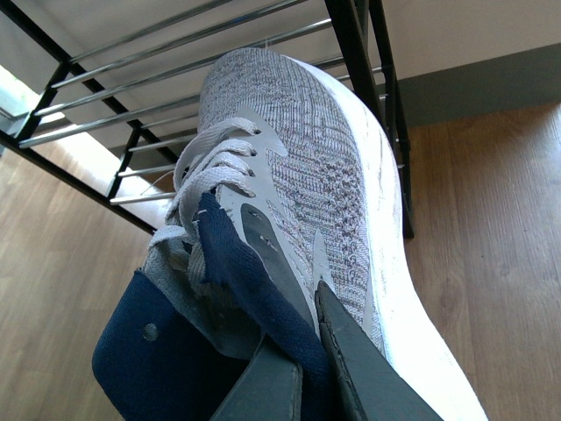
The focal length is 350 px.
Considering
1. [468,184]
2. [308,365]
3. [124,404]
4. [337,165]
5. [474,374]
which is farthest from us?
[468,184]

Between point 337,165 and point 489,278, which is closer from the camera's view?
point 337,165

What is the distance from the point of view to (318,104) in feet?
0.51

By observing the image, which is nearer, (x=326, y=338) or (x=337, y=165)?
(x=326, y=338)

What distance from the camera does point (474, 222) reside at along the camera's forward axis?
561 millimetres

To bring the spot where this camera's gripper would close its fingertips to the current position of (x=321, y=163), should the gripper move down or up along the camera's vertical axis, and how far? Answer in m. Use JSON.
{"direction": "up", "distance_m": 0.042}

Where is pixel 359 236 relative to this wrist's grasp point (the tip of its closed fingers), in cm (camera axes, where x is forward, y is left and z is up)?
(2.6, -2.1, 1.5)

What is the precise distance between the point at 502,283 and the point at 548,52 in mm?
341

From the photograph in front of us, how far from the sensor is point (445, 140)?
651 mm

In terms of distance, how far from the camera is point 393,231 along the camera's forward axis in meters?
0.15

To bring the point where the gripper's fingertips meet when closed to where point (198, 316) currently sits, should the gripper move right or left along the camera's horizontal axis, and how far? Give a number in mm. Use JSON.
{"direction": "left", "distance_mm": 33}

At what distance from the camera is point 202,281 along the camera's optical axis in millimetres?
94

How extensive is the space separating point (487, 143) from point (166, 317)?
0.67 meters

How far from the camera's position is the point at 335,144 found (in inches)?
5.63

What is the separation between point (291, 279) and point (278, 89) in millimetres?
108

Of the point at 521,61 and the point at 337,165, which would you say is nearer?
the point at 337,165

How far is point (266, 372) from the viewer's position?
0.207 feet

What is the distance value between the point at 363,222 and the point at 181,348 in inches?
3.00

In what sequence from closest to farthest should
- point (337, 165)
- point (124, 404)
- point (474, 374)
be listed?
1. point (124, 404)
2. point (337, 165)
3. point (474, 374)

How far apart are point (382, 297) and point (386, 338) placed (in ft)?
0.04

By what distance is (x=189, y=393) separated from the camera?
0.10 metres

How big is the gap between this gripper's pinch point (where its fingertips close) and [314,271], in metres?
0.008

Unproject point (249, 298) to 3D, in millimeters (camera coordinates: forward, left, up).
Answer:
(71, 6, -17)

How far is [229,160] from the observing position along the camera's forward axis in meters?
0.11

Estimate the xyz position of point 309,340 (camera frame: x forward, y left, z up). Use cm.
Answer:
(6.9, -0.6, -2.5)

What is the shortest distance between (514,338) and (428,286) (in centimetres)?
12.7

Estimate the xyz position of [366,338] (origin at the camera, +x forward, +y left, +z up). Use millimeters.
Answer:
(72, -18, -26)
